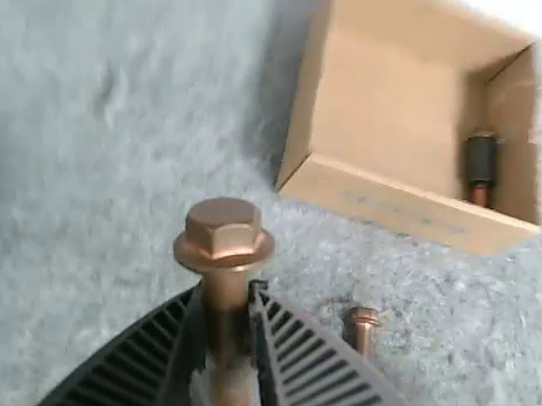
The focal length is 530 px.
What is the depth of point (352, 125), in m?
0.354
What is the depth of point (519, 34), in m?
0.365
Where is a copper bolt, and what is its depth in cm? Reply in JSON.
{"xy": [364, 317], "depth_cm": 30.7}
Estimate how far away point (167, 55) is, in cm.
34.0
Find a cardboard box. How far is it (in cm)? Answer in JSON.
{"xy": [409, 71], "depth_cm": 38.4}
